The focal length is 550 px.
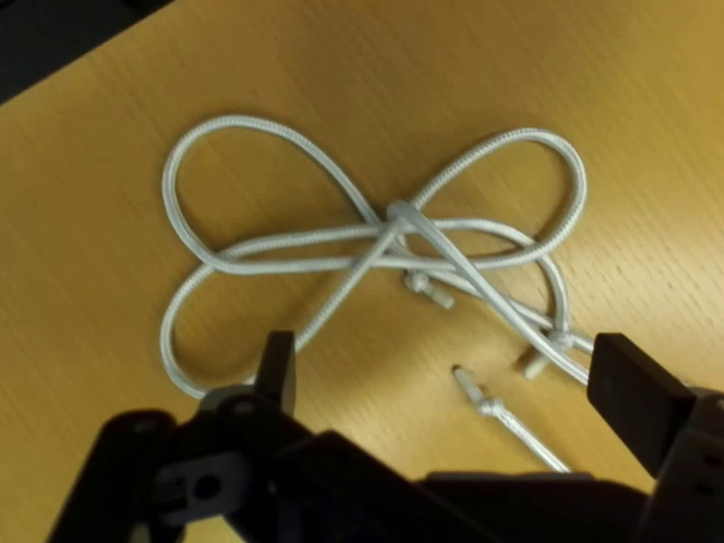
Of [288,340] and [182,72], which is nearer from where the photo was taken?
[288,340]

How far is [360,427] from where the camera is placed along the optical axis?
27.9 centimetres

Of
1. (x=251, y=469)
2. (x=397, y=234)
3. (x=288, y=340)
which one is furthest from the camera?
(x=397, y=234)

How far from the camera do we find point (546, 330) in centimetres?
27.7

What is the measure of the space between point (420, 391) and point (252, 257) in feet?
0.35

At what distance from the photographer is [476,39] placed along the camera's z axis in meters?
0.27

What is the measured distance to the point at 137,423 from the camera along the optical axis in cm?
10.3

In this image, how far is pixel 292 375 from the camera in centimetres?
14.5

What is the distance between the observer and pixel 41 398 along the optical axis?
0.28 metres

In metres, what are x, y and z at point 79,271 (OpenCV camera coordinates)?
(-0.144, 0.000, 0.278)

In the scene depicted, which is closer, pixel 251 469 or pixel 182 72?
pixel 251 469

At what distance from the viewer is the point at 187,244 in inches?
10.74

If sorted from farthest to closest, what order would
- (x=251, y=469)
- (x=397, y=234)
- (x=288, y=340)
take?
(x=397, y=234) → (x=288, y=340) → (x=251, y=469)

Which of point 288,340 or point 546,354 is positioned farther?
point 546,354

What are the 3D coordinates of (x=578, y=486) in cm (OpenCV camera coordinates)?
(3.6, 3.6, 9.5)

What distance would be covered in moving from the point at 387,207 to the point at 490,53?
0.09 meters

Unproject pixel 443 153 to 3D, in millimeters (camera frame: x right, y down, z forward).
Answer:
(40, -58, 275)

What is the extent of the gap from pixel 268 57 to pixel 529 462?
0.24 metres

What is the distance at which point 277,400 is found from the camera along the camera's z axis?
0.407 feet

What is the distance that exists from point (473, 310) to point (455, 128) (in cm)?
9.0

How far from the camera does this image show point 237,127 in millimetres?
275

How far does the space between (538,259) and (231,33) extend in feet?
0.62

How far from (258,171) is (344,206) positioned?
4.6 centimetres
